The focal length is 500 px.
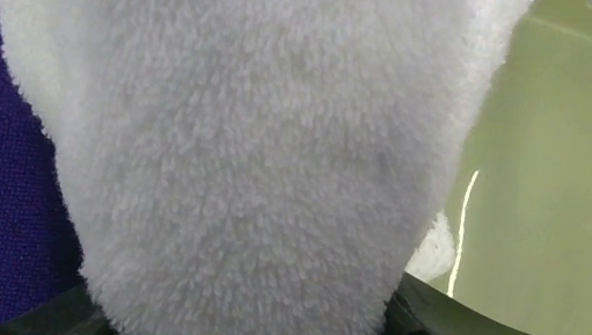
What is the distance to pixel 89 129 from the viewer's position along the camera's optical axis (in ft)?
0.25

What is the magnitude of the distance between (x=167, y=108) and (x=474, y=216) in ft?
0.49

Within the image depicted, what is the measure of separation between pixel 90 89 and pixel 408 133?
5.0cm

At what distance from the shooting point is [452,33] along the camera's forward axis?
0.257 feet

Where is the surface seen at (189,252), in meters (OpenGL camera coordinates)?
(-0.017, -0.013, -0.078)

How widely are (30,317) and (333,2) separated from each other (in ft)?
0.23

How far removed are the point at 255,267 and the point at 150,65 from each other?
3.5 cm

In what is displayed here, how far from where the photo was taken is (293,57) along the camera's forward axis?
0.243 ft

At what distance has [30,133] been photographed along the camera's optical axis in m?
0.12

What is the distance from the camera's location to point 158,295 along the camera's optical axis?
3.13 inches

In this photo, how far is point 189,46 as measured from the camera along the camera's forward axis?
7.2 centimetres

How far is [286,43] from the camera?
2.90 inches

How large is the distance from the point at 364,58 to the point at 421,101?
1.2 cm

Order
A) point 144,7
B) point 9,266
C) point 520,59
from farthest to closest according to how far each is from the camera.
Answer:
point 520,59 > point 9,266 > point 144,7

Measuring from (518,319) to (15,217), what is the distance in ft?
0.58

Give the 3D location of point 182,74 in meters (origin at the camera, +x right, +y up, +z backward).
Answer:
(-0.017, 0.014, -0.073)

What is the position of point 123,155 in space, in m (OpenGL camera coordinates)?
(-0.027, 0.002, -0.076)

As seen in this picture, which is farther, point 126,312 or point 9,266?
point 9,266

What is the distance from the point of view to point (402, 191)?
0.08 m

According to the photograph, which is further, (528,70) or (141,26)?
(528,70)

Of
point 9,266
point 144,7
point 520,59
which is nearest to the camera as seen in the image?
point 144,7

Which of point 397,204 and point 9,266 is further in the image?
point 9,266

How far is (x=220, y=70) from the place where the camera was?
0.239 ft
